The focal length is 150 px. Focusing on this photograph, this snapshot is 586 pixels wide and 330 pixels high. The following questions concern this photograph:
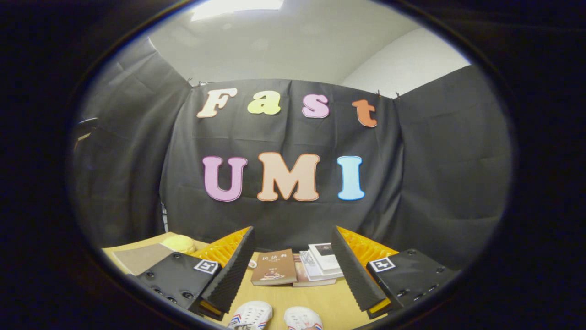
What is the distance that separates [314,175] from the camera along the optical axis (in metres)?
0.928

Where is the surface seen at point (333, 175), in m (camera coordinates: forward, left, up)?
(0.943, -0.237, -0.033)

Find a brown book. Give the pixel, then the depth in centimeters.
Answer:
(274, 273), 42.0 centimeters

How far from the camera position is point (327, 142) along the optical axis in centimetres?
97.4

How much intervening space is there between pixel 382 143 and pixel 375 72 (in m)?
1.283

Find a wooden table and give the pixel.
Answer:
[320, 300]

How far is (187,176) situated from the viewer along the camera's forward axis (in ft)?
2.780

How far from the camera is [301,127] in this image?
982mm

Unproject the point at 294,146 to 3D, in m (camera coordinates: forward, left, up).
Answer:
(0.958, 0.016, 0.181)

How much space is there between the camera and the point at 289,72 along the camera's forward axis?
6.386 feet

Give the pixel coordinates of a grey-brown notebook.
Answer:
(140, 257)

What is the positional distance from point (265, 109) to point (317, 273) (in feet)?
3.757

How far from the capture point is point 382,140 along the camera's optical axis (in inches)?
38.73

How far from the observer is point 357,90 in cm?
106.7

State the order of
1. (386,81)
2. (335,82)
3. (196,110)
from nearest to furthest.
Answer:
(196,110), (386,81), (335,82)

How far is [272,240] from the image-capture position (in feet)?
2.780

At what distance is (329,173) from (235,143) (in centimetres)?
66.4

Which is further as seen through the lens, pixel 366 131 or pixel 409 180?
pixel 366 131

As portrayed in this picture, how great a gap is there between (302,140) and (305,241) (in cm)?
75.3

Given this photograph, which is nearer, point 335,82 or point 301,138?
point 301,138
